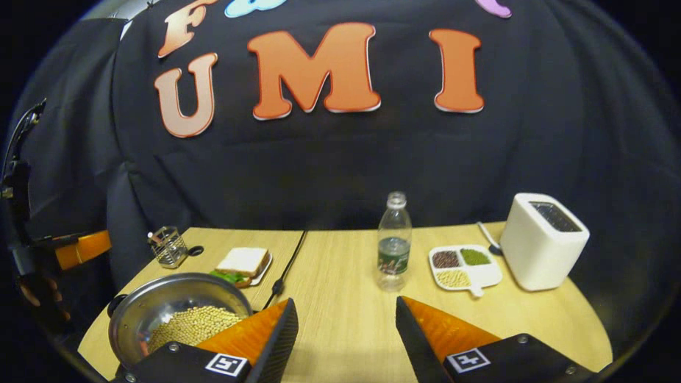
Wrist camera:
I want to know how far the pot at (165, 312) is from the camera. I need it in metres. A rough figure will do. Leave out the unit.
0.28
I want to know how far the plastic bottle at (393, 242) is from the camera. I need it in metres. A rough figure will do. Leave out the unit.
0.38
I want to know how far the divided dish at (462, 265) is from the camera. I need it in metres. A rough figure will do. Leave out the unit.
0.45
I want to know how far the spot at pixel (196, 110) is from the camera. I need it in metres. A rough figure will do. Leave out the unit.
0.60
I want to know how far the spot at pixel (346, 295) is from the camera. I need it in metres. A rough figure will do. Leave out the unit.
0.43
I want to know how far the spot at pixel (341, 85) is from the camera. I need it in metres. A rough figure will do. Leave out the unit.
0.56
